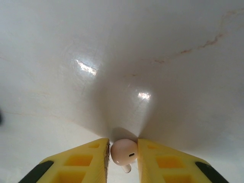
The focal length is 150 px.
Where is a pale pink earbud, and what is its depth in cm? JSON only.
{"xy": [123, 151], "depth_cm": 8.5}
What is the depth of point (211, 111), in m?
0.067
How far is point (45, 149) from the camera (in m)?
0.120
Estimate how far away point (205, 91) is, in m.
0.062
